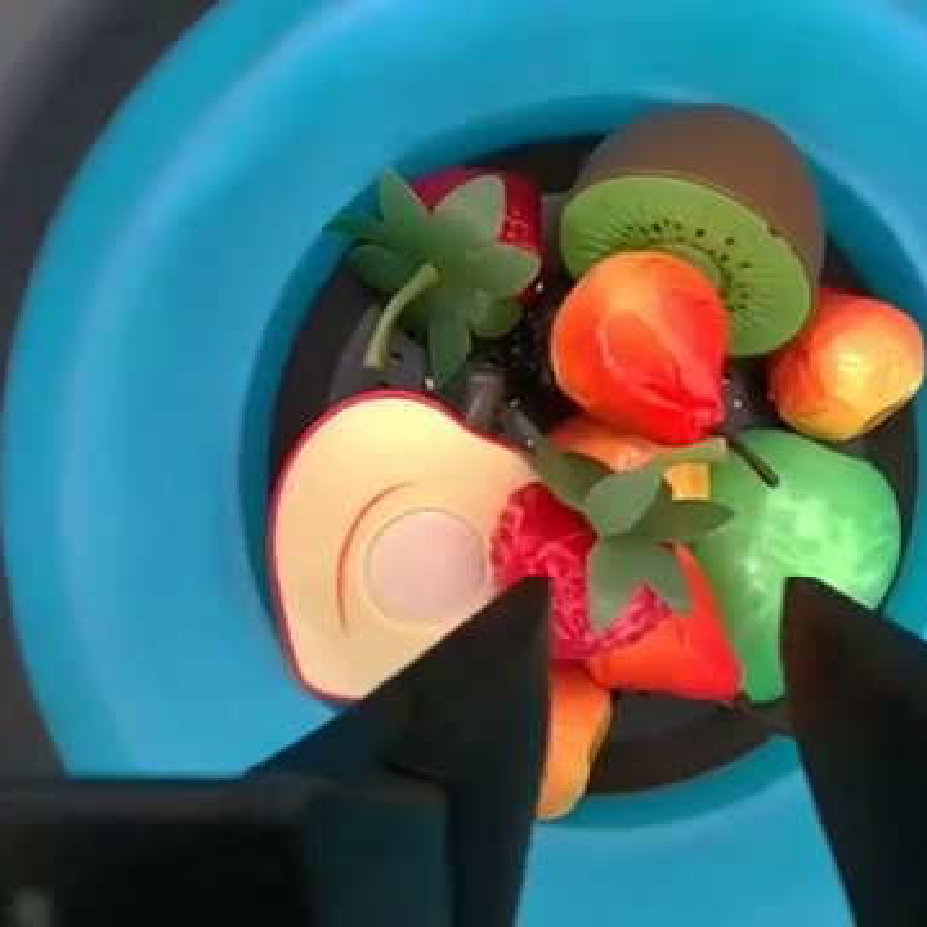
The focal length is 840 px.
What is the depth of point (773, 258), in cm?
14.6
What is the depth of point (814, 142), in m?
0.15
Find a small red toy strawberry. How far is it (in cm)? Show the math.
Position in the image: (449, 253)
Endpoints: (435, 174), (444, 382)
Size in pixels = √((444 − 435)² + (382 − 174)²) = 208 px
Actual size ≈ 3.7 cm
Distance from the camera = focal length × actual size / size in pixels = 840 × 3.7 / 208 = 14.9 cm
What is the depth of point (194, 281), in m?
0.13
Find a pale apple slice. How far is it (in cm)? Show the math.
Position in the image: (397, 480)
Endpoints: (333, 699), (432, 401)
Size in pixels = √((432 − 333)² + (699 − 401)²) = 314 px
Actual size ≈ 5.7 cm
Distance from the camera = focal length × actual size / size in pixels = 840 × 5.7 / 314 = 15.2 cm
